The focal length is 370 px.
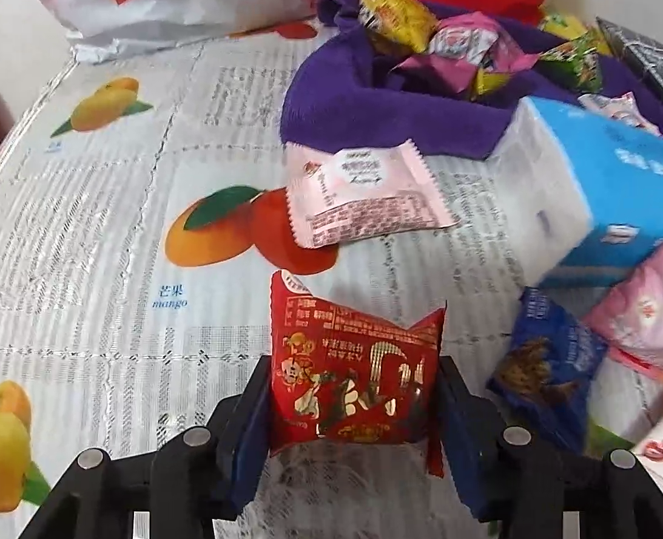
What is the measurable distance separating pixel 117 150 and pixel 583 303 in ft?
0.925

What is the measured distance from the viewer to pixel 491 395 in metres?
0.133

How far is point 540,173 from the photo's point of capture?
0.149 m

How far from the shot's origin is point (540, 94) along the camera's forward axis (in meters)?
0.263

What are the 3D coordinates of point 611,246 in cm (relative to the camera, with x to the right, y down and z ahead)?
(11.7, -1.0, 12.4)

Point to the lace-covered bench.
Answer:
(77, 237)

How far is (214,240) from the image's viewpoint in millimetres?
166

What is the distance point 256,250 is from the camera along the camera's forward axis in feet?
0.539

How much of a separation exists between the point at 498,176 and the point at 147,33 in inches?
12.43

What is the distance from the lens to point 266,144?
204 millimetres

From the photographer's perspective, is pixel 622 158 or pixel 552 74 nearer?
pixel 622 158

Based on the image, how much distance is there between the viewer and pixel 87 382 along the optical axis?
127 millimetres

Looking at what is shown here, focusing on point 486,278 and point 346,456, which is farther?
point 486,278

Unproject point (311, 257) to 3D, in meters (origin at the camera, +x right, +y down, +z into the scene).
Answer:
(-0.009, -0.005, 0.164)

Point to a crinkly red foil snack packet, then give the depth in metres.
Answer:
(355, 377), 0.094 metres

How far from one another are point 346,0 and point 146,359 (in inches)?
12.14

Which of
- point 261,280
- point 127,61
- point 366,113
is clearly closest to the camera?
point 261,280

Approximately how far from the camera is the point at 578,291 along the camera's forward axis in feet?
0.530
